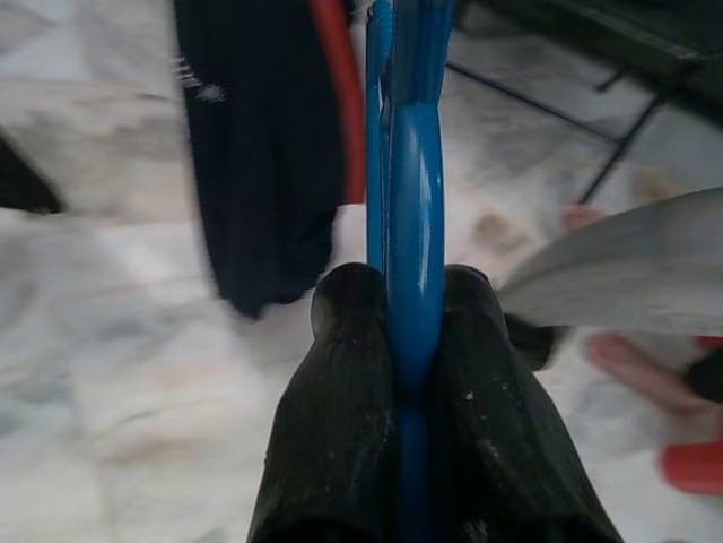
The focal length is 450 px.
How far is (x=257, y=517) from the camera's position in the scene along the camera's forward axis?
63 mm

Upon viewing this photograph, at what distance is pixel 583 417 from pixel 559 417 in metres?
0.96

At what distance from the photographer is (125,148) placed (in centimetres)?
85.9

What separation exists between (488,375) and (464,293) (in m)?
0.02

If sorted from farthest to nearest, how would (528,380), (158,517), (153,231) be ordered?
(153,231), (158,517), (528,380)

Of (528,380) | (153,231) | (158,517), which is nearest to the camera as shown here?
(528,380)

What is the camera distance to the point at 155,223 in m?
0.83

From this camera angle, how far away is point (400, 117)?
0.07 metres

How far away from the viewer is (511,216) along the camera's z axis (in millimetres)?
1007

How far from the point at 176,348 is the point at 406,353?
2.587 ft

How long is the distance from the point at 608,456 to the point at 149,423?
83.8 centimetres

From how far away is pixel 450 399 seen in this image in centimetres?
6.2

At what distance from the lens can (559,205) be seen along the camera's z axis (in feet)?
3.38

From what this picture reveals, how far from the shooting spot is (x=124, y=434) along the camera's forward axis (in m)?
0.72

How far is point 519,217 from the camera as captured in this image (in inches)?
39.73

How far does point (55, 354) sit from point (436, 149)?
0.88 metres

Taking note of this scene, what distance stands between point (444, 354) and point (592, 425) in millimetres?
971

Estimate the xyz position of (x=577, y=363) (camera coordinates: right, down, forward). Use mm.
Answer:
(444, 182, 923)

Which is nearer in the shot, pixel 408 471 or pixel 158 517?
pixel 408 471

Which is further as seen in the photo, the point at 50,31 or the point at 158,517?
the point at 50,31

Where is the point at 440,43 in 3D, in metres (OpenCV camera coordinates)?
(0.012, -0.034, 0.067)

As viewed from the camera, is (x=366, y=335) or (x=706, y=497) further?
(x=706, y=497)

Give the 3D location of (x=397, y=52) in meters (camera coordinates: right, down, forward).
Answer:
(0.006, -0.034, 0.070)
